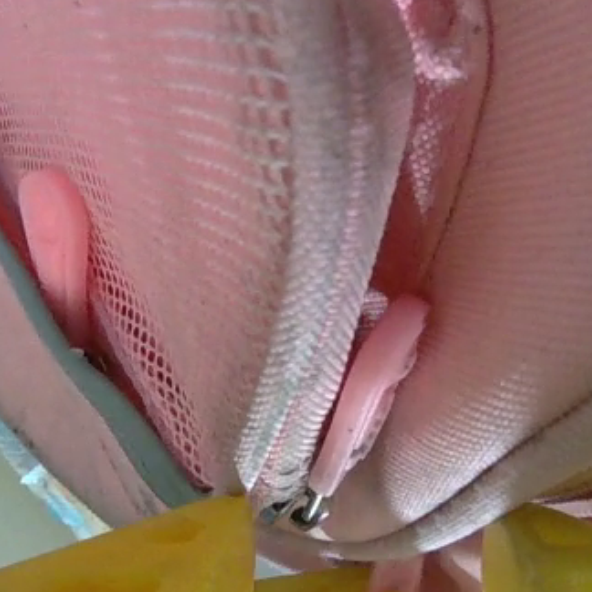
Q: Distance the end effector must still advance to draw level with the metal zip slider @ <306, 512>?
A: about 0.6 cm
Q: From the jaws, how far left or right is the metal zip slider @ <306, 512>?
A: left 0.9 cm
